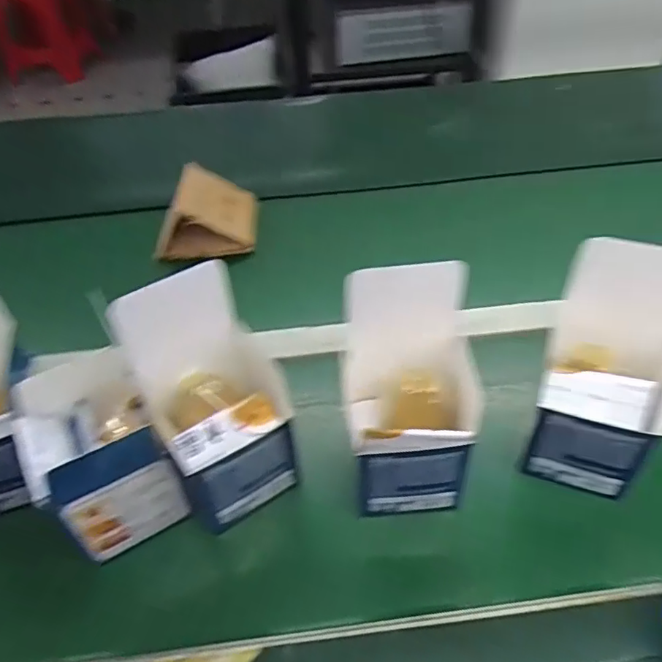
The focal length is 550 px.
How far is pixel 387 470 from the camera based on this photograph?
41.0 centimetres

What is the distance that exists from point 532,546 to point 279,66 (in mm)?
2376

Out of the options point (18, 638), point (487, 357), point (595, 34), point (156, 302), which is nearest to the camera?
point (156, 302)

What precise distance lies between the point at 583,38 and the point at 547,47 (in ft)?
0.40

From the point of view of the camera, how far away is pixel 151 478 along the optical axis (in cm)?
38.4

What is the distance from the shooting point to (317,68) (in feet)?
7.14

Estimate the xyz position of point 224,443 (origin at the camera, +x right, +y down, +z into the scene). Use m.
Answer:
(-0.078, 0.082, 0.406)

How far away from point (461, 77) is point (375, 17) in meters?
0.42

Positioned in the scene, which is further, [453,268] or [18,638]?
[18,638]

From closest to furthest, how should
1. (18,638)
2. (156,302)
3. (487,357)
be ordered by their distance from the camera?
(156,302) < (487,357) < (18,638)

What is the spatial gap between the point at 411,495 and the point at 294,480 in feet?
0.31

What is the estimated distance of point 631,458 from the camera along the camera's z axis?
399 millimetres

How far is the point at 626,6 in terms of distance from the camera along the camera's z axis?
1881 mm

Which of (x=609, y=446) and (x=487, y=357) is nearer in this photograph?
(x=609, y=446)

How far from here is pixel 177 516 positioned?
0.42m

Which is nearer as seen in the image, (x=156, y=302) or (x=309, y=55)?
(x=156, y=302)

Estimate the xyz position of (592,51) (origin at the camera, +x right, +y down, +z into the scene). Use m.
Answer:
(0.944, -1.007, 1.973)

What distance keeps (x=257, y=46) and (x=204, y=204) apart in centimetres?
201.9

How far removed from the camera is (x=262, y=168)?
0.94 metres

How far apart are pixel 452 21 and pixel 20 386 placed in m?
2.14

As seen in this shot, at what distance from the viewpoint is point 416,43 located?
2.10 metres

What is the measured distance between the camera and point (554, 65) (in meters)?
2.00

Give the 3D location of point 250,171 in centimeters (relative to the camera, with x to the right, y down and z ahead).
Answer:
(-13.7, -27.0, 93.6)
